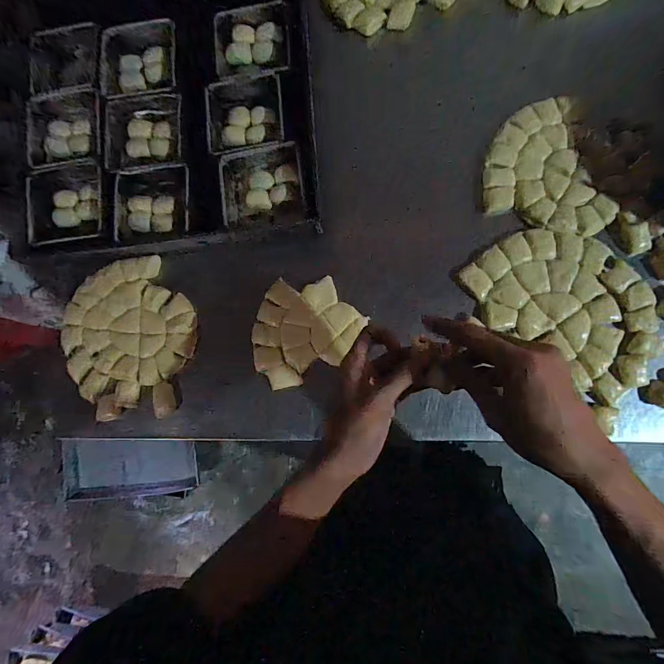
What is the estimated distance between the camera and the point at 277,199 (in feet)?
1.797

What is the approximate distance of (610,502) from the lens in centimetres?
26.6

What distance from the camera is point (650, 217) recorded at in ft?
1.596

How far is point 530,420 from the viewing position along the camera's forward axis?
285mm

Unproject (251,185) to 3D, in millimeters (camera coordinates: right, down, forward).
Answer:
(-116, -211, 542)

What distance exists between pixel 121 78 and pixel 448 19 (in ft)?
1.610

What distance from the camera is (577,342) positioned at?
0.490 meters

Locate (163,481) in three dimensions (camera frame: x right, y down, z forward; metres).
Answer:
(-0.607, 0.538, 1.358)

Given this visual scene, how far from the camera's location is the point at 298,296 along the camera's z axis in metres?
0.529

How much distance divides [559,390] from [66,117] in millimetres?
767

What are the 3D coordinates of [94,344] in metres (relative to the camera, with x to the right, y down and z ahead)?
(-0.348, 0.018, 0.553)

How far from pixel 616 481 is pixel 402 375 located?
0.566 ft

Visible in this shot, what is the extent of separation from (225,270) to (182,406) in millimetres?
209

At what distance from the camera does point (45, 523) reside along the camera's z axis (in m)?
1.408

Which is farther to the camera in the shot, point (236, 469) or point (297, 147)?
point (236, 469)

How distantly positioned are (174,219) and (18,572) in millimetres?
1644

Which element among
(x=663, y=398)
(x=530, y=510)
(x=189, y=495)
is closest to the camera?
(x=530, y=510)

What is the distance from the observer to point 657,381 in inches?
18.84

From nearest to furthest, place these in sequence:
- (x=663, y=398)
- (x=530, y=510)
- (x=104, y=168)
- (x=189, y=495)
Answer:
(x=530, y=510) < (x=663, y=398) < (x=104, y=168) < (x=189, y=495)

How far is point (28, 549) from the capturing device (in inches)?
55.31

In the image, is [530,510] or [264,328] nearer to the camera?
[530,510]

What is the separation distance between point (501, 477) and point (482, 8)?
0.648 m
